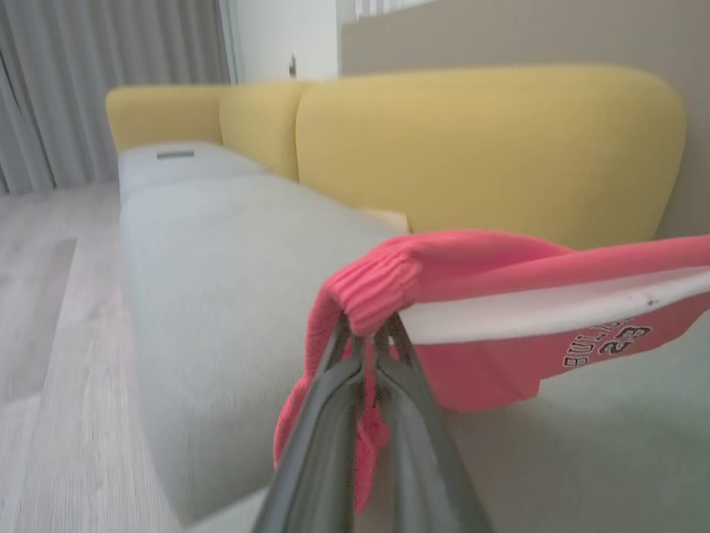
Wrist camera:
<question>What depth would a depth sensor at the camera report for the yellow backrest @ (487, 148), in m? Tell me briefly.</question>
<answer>Estimated at 0.66 metres.</answer>
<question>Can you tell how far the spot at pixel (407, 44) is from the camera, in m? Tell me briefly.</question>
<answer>Roughly 1.23 metres.</answer>
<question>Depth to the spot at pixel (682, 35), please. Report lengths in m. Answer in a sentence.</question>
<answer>It's 0.60 metres away.</answer>
